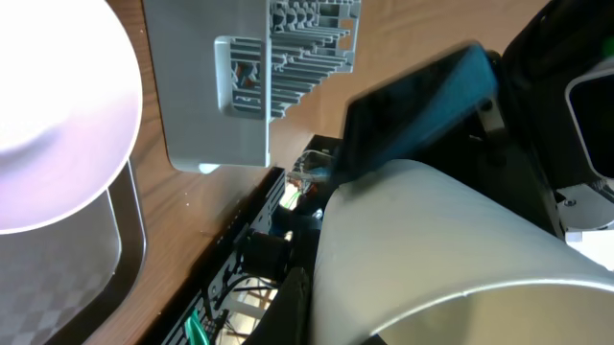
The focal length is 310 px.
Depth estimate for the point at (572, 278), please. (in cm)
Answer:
5.5 centimeters
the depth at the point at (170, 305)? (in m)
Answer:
0.349 meters
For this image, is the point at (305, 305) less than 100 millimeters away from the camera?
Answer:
yep
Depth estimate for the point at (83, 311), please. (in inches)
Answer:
9.2 inches
